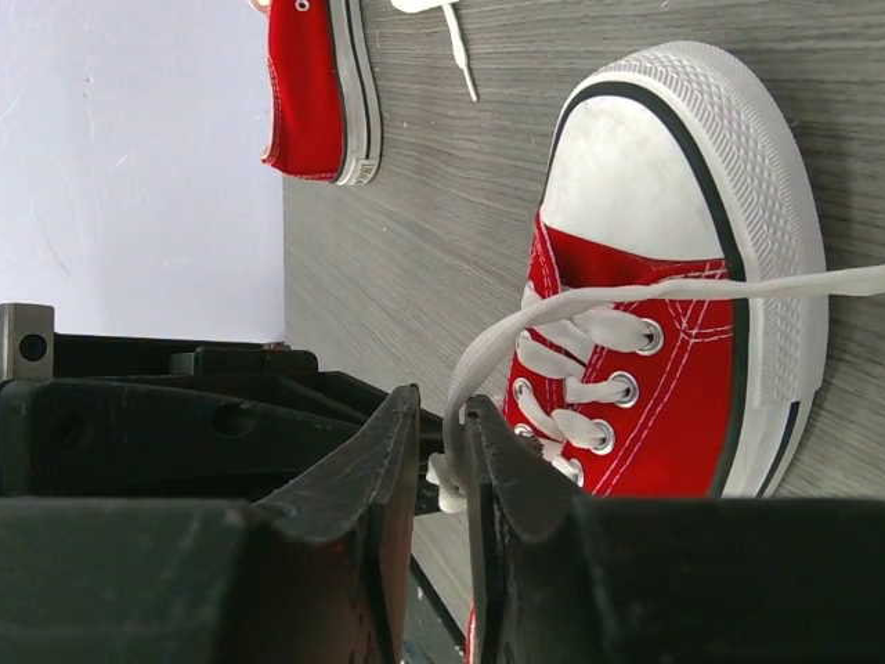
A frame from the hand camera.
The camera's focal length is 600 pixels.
1. Checking alignment with the shoe at pixel (328, 118): does the arm go left or right?
[A] left
[B] right
[A] left
2. Is the shoe at pixel (328, 118) still farther away than 10 centimetres along the line the tool tip is pointing?
[A] No
[B] Yes
[B] Yes
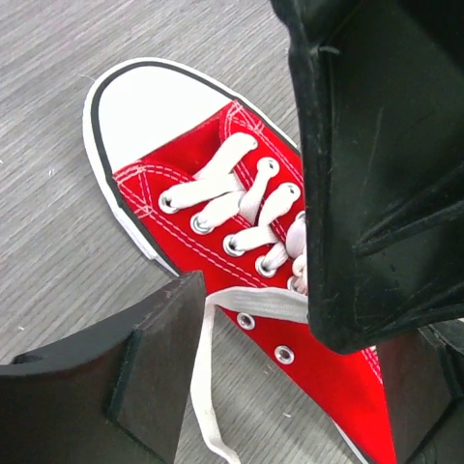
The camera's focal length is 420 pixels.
3. Checking alignment with the red canvas sneaker: does the arm go left or right?
[A] right
[B] left
[B] left
4. Is the red canvas sneaker still farther away than 3 centimetres along the line the tool tip is pointing?
[A] No
[B] Yes
[B] Yes
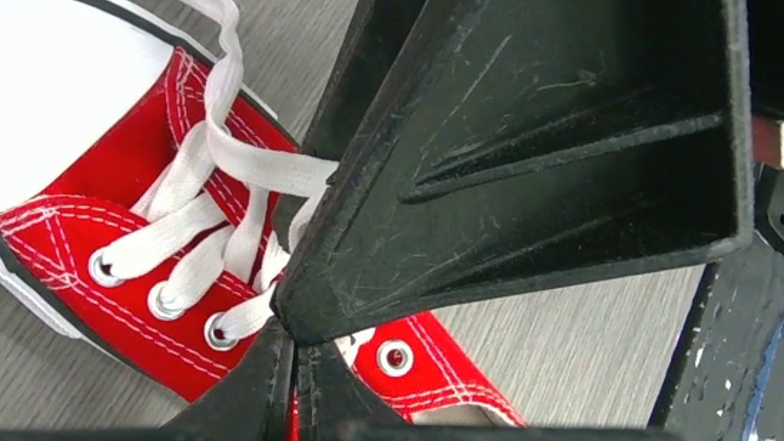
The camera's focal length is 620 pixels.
5. Checking alignment with the red canvas sneaker: does the arm go left or right?
[A] right
[B] left
[B] left
6. Is the red canvas sneaker still farther away than 1.8 centimetres along the line the tool tip is pointing?
[A] Yes
[B] No
[A] Yes
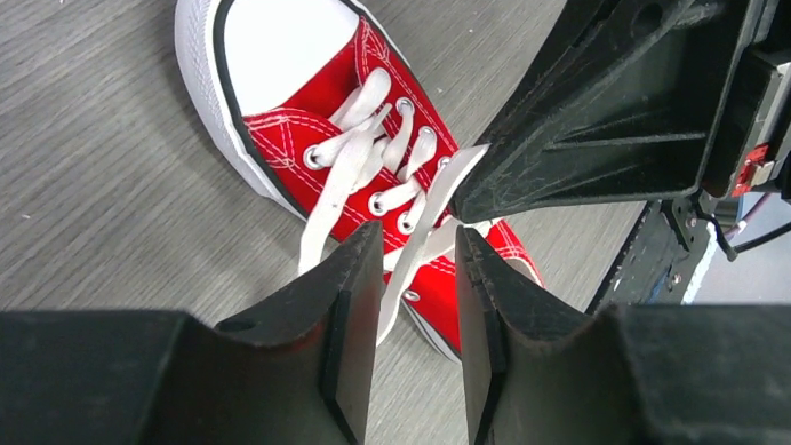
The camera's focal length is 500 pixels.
7. Checking alignment with the shoe: does the arm go left or right?
[A] right
[B] left
[B] left
8. Is the shoe still farther away than 2 centimetres along the line the tool tip is pointing?
[A] No
[B] Yes
[B] Yes
